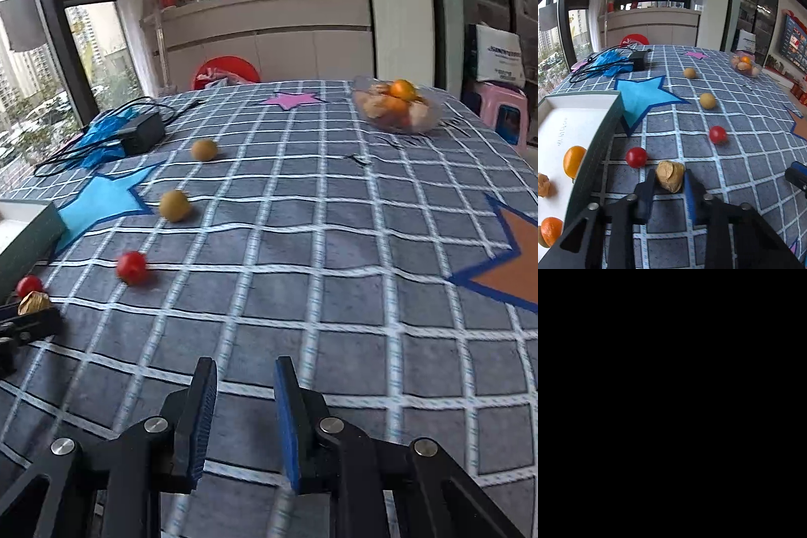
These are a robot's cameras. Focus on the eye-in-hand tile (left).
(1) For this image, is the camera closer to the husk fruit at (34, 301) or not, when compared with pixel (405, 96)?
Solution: Yes.
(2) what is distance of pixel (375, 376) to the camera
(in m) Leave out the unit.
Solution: 0.134
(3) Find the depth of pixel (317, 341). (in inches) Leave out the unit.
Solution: 6.0
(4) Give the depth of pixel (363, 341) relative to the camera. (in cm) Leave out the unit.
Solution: 14.8
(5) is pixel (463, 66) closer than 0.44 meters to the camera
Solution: No.
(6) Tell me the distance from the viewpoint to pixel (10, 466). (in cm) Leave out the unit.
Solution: 10.3
